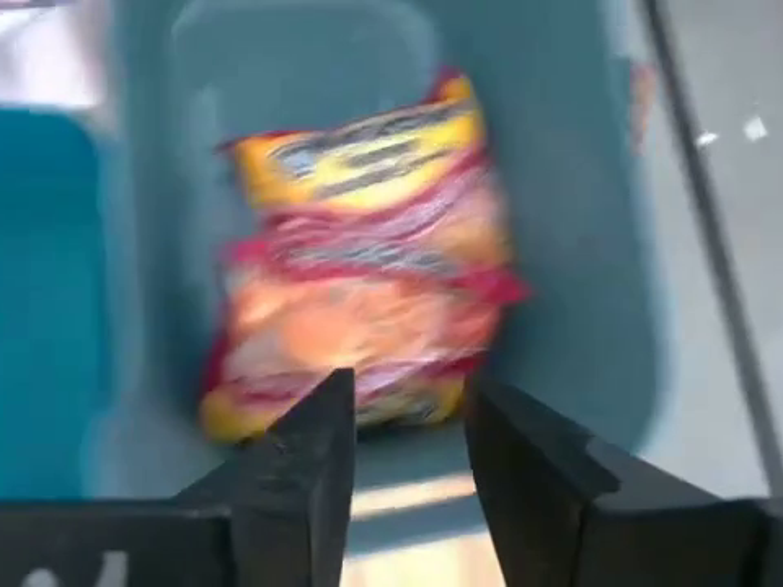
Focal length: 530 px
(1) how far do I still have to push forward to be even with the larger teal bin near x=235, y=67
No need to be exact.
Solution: 21 centimetres
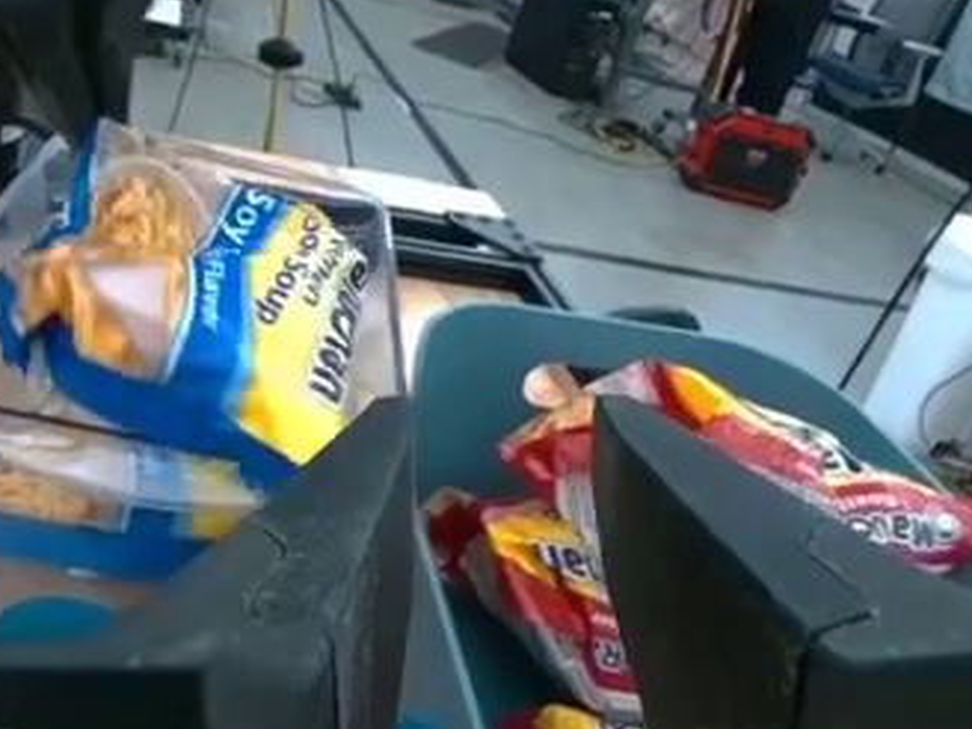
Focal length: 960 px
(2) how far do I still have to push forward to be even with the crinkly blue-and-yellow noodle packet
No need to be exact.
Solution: 17 centimetres
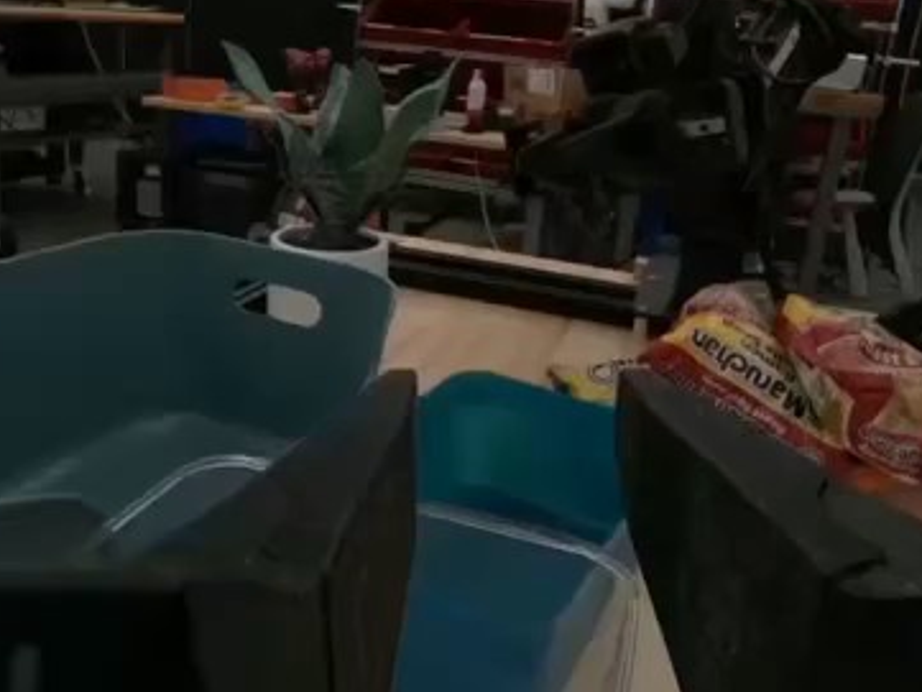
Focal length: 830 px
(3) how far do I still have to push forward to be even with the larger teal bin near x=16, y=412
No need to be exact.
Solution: 28 centimetres
